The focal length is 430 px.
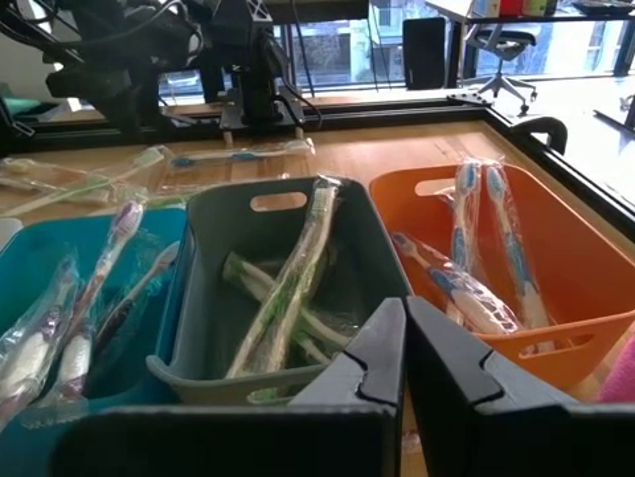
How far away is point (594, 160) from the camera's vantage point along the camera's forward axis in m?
2.469

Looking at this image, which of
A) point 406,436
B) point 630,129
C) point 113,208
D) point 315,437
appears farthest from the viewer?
point 630,129

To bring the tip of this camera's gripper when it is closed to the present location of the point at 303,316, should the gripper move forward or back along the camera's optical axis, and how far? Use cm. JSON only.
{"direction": "forward", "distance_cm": 18.6}

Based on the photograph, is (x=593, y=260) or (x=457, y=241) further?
(x=457, y=241)

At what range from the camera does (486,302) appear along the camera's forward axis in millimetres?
245

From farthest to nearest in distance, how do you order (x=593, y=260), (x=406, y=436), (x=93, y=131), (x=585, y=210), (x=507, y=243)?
(x=93, y=131) > (x=585, y=210) > (x=507, y=243) > (x=593, y=260) > (x=406, y=436)

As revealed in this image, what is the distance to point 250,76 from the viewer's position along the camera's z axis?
63.8 centimetres

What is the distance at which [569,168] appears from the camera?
500mm

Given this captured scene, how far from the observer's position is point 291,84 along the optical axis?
27.83 inches

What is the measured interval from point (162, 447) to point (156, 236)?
0.371m

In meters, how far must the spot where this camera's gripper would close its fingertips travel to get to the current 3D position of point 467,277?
0.182

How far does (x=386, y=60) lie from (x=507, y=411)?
147.65 inches

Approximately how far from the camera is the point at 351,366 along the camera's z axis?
0.222 ft

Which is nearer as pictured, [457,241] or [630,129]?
[457,241]

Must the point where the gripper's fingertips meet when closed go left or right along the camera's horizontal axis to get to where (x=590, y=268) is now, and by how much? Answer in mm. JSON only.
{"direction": "right", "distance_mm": 168}

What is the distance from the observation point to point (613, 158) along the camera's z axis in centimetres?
248.8

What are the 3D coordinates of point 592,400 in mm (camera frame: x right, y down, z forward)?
(178, 106, 256)

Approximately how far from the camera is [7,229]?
1.193ft

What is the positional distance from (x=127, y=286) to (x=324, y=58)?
3.512m

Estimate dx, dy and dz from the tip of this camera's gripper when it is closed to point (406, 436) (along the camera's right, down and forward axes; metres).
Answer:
(0.030, 0.100, 0.141)

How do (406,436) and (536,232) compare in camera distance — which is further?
(536,232)

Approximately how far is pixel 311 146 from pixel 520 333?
470mm

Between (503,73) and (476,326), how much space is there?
3881 millimetres

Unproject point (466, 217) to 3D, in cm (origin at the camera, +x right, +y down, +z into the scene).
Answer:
(12.4, -1.7, 34.3)

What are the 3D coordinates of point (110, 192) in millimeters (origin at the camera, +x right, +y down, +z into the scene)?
(-243, -54, 535)

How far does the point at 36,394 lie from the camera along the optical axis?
22.8 centimetres

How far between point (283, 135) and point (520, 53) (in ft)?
10.475
